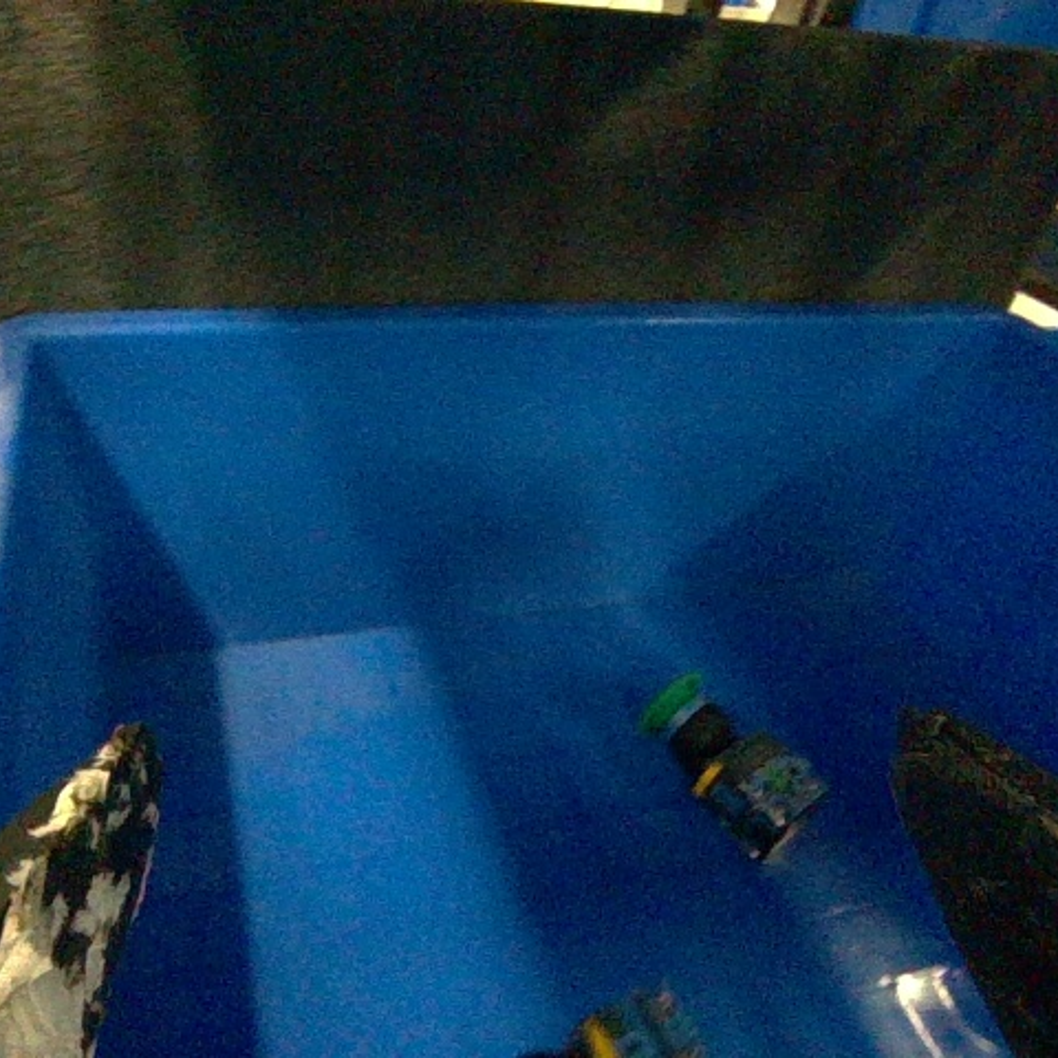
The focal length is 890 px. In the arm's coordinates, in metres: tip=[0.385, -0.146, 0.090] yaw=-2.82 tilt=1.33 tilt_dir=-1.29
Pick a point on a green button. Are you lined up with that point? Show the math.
Green button: pixel (730, 763)
Where the gripper would land if it went straight down: below the image
Gap right in the image ≈ 0.138 m
Gap up in the image ≈ 0.144 m
Image right, in the arm's axes = (cos(yaw), sin(yaw)) = (cos(-2.82), sin(-2.82)) = (-0.949, -0.316)
Image up, in the arm's axes = (-sin(yaw), cos(yaw)) = (0.316, -0.949)
Move = gap right × image right + gap up × image up = 0.138 × (-0.949, -0.316) + 0.144 × (0.316, -0.949) = (-0.085, -0.180) m
New position = tip + move = (0.385, -0.146) + (-0.085, -0.180) = (0.300, -0.326) m
Length of the move = √((-0.085)² + (-0.180)²) = 0.199 m
Lined up (within 0.02 m)? 0.199 ≥ 0.02, so no
